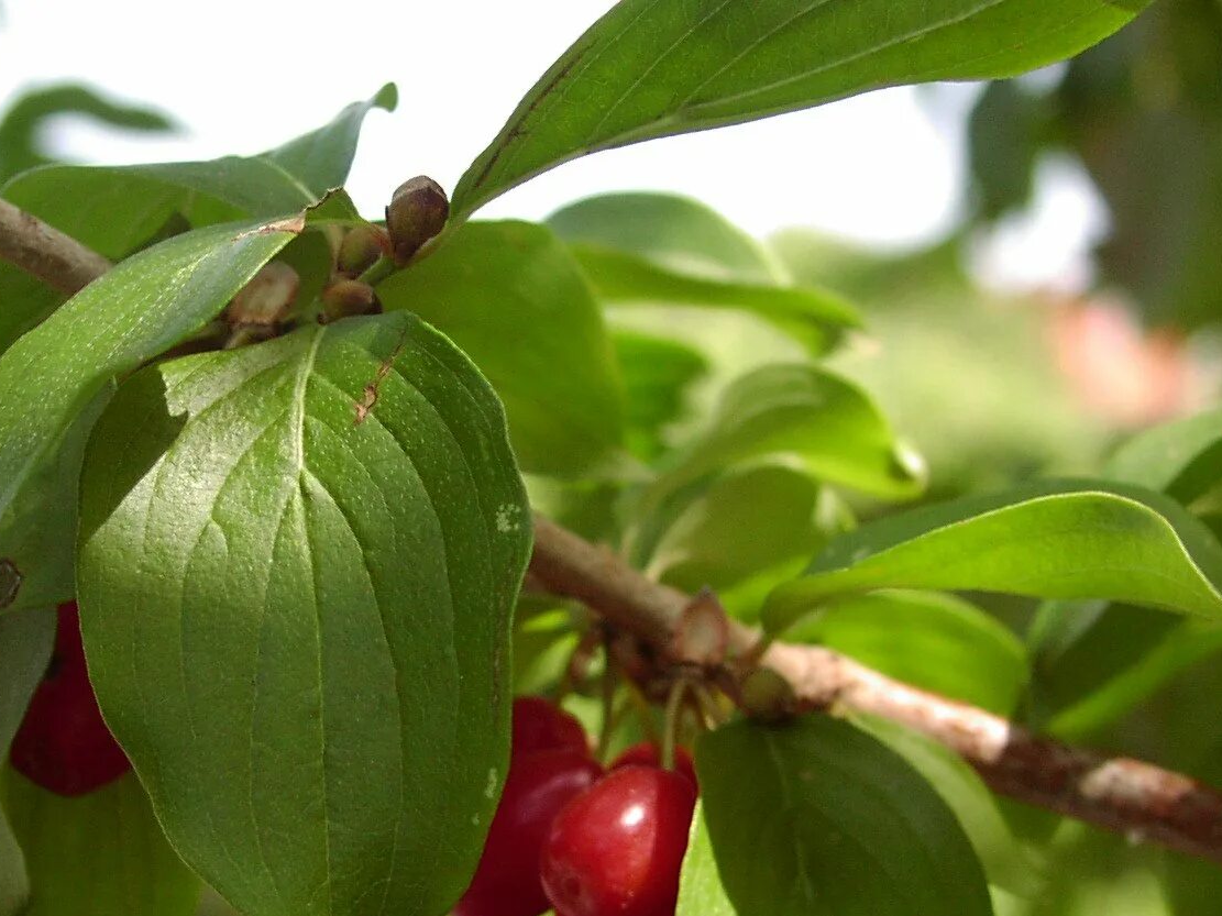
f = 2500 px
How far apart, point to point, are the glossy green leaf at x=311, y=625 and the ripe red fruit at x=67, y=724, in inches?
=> 1.6in
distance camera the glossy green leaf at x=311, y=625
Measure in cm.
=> 17.6cm
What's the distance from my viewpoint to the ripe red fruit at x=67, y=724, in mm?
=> 209mm
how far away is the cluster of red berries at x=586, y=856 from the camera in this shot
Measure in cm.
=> 20.7cm
